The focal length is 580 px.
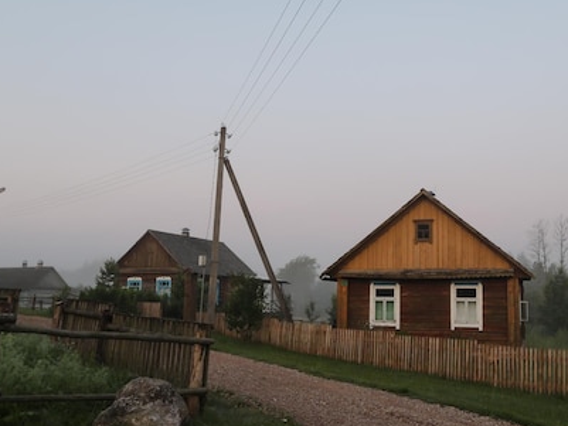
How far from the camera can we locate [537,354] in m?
17.1

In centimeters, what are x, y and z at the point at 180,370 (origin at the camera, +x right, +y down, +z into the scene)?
(-173, 267, 1021)

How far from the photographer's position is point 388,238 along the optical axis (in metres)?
26.7

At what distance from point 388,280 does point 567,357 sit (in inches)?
414

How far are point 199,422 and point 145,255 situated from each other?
139 feet

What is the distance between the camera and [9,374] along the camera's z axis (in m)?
8.40

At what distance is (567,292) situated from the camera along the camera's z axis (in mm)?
52151

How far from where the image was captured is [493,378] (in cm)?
1808

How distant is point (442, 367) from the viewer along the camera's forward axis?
64.1ft

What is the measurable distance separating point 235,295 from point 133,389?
65.0 feet

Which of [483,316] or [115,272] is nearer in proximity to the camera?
[483,316]

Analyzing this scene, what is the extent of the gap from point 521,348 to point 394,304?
29.3 ft

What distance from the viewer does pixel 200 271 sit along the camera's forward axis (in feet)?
163

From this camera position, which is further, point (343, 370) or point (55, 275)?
point (55, 275)

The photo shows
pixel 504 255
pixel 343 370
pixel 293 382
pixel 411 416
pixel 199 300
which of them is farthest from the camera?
pixel 199 300

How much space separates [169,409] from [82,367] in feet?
9.03

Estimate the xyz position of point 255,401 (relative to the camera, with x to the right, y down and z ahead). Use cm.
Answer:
(-59, 407, 1286)

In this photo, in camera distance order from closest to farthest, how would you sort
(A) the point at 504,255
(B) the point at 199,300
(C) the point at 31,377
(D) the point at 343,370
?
(C) the point at 31,377
(D) the point at 343,370
(A) the point at 504,255
(B) the point at 199,300

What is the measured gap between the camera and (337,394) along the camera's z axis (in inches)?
568

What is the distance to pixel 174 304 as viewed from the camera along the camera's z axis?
122 ft

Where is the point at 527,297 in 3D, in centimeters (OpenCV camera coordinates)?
(2991, 1052, 6947)

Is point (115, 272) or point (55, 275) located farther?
point (55, 275)

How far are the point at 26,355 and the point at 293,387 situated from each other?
6937 millimetres
